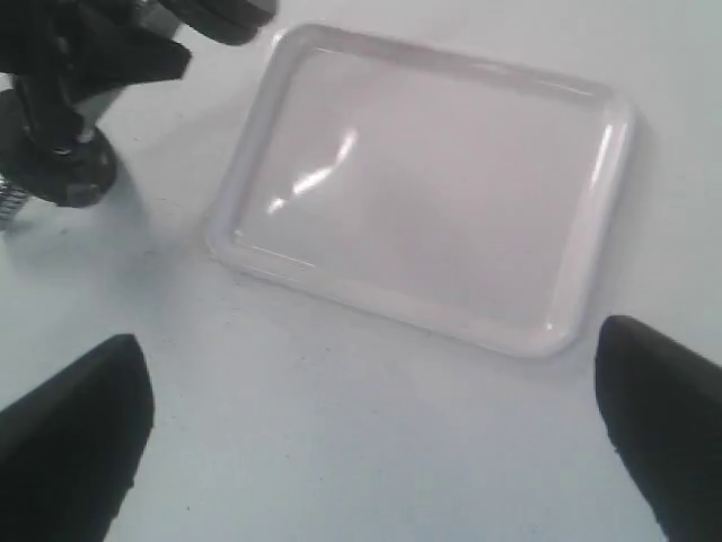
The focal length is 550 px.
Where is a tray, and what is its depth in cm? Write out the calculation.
Position in the image: (429, 192)
Edges: (241, 134), (605, 233)
Apparent span = √((605 − 241)² + (233 − 134)²) = 377 px
Actual span ≈ 26.4 cm
Depth = focal length × actual span ÷ apparent span = 550 × 26.4 ÷ 377 = 38.5 cm
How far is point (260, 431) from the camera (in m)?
0.359
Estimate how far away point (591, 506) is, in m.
0.330
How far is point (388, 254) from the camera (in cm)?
38.0
